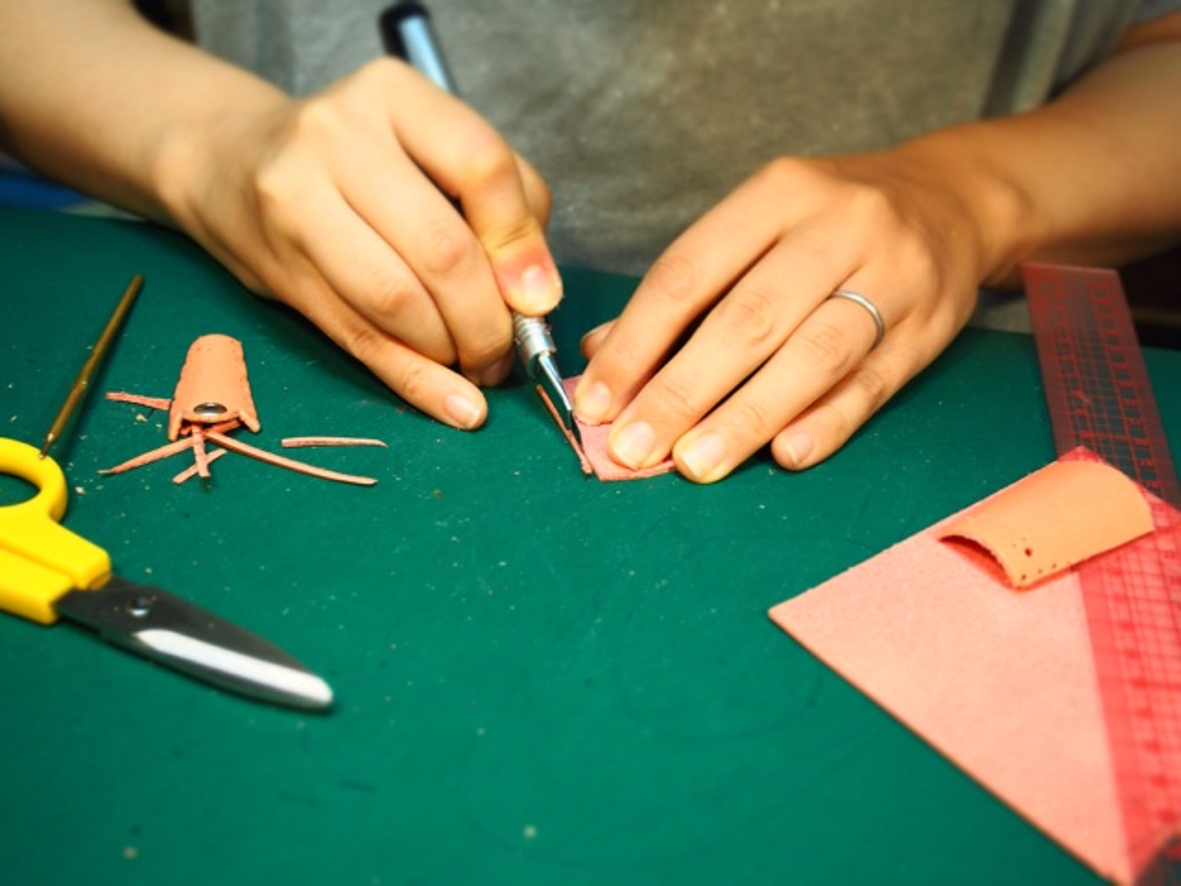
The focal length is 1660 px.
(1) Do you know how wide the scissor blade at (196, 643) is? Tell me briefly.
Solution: Just about 1.7 centimeters.
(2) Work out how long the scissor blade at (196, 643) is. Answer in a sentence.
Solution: I make the scissor blade at (196, 643) about 7.6 centimeters.
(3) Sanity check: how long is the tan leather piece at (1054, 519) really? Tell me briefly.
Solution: around 6.2 centimeters
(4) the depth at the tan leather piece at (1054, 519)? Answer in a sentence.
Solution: It's 49.4 centimeters away.
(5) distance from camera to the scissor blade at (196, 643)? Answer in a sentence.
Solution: Its depth is about 45.1 centimeters.
